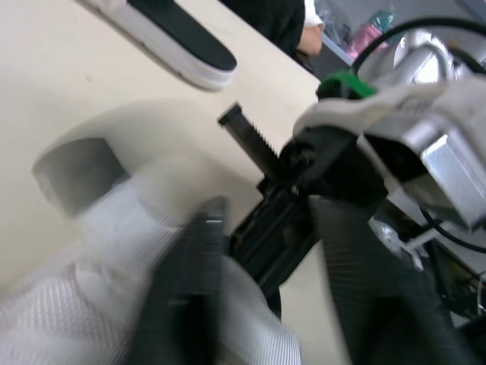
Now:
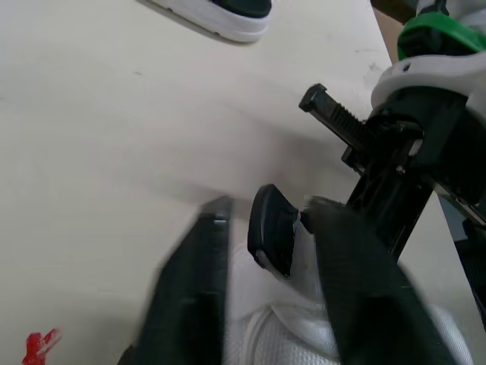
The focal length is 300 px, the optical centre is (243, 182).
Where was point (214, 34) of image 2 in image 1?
[177, 74]
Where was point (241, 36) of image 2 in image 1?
[201, 82]
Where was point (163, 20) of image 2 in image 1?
[133, 49]
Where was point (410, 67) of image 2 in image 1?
[317, 106]
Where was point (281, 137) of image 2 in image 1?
[211, 168]
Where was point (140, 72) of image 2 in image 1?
[89, 77]
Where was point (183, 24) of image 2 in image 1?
[151, 58]
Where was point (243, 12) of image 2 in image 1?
[207, 61]
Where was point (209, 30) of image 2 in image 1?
[173, 68]
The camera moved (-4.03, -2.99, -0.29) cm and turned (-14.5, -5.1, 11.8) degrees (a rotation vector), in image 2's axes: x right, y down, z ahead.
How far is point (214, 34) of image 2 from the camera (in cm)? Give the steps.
Match in image 1: (177, 74)
Lens distortion: small
With the camera's turn undone = (177, 74) rotated by (14.5, 5.1, -11.8) degrees = (167, -3)
Shift in x = 167 - 214 = -47 px
Pixels from centre = 167 - 243 = -76 px
Depth = (focal length * move right - pixels from centre * move ahead) / shift = (300 * (-4.03) - (-76) * (-0.29)) / (-47) = (-1209 - 22.04) / (-47) = -1231.04 / (-47) = 26.2 cm
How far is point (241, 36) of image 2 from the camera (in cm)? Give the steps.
Match in image 1: (201, 82)
Lens distortion: small
With the camera's turn undone = (201, 82) rotated by (14.5, 5.1, -11.8) degrees = (194, 0)
Shift in x = 194 - 241 = -47 px
Pixels from centre = 194 - 243 = -49 px
Depth = (focal length * move right - pixels from centre * move ahead) / shift = (300 * (-4.03) - (-49) * (-0.29)) / (-47) = (-1209 - 14.21) / (-47) = -1223.21 / (-47) = 26.0 cm
